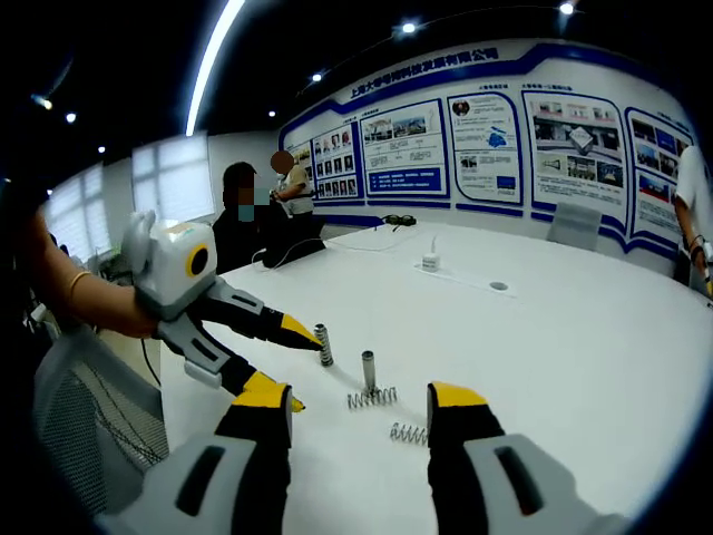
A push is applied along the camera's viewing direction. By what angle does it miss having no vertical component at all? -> approximately 20°
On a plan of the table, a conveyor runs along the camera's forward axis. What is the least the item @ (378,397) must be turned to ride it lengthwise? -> approximately 87°
